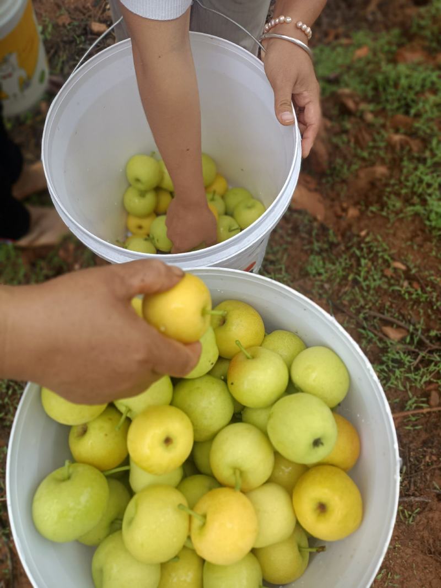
[request] The bucket rim near (182, 257) — how wide is it in reality? [meters] Number only.
[reply] 0.269
[request] The white plastic bucket near (125, 131) width? [meters] Number only.
[reply] 0.316
